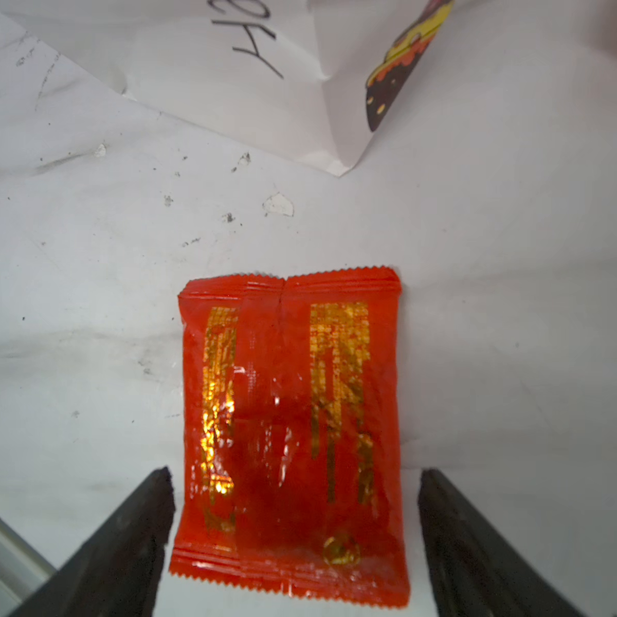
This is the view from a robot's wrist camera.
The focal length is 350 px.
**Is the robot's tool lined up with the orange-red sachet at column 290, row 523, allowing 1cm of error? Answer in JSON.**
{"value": false}

